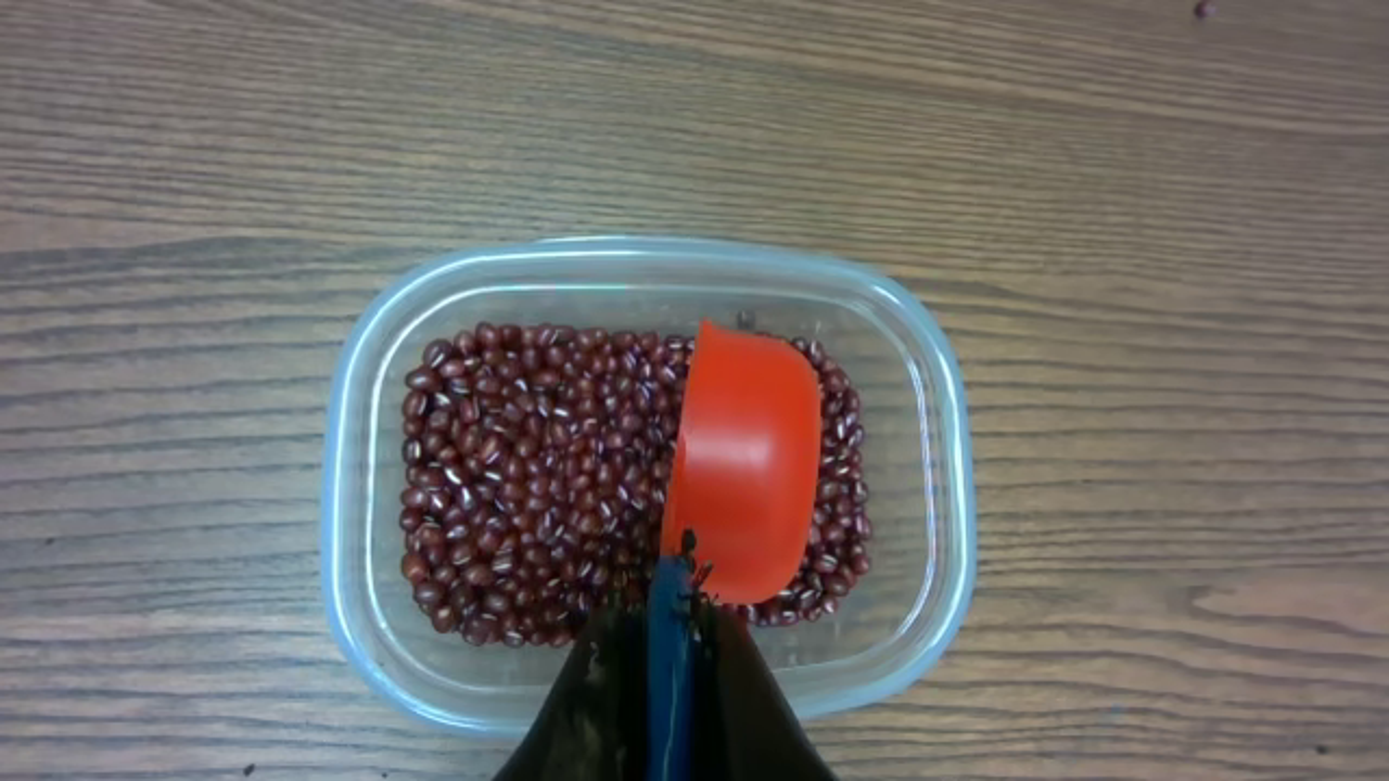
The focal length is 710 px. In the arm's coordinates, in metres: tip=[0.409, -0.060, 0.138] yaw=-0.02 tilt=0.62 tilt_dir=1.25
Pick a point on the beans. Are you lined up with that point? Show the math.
Beans: pixel (532, 500)
Going straight down, the gripper lands at: (687, 645)
Offset right in the picture: about -0.022 m
Offset up in the picture: about 0.019 m
Picture right, in the arm's axes = (cos(yaw), sin(yaw)) = (cos(-0.02), sin(-0.02)) = (1.000, -0.020)
Picture up, in the arm's axes = (-sin(yaw), cos(yaw)) = (0.020, 1.000)
Move = offset right * picture right + offset up * picture up = -0.022 * (1.000, -0.020) + 0.019 * (0.020, 1.000) = (-0.022, 0.019) m
New position = tip + move = (0.409, -0.060) + (-0.022, 0.019) = (0.387, -0.041) m
Length of the move = sqrt((-0.022)^2 + 0.019^2) = 0.029 m
Lined up (within 0.02 m)? 0.029 >= 0.02, so no
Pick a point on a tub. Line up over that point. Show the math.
Tub: pixel (348, 469)
Going straight down, the gripper lands at: (687, 645)
Offset right in the picture: about -0.063 m
Offset up in the picture: about 0.026 m
Picture right, in the arm's axes = (cos(yaw), sin(yaw)) = (cos(-0.02), sin(-0.02)) = (1.000, -0.020)
Picture up, in the arm's axes = (-sin(yaw), cos(yaw)) = (0.020, 1.000)
Move = offset right * picture right + offset up * picture up = -0.063 * (1.000, -0.020) + 0.026 * (0.020, 1.000) = (-0.062, 0.027) m
New position = tip + move = (0.409, -0.060) + (-0.062, 0.027) = (0.347, -0.033) m
Length of the move = sqrt((-0.062)^2 + 0.027^2) = 0.068 m
Lined up already (within 0.02 m)? 0.068 >= 0.02, so no
